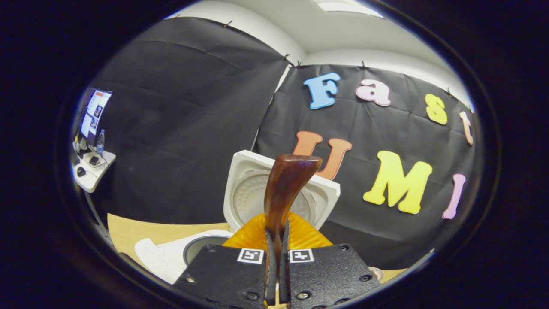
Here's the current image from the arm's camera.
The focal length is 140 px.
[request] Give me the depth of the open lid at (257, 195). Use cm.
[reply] 24.7 centimetres.
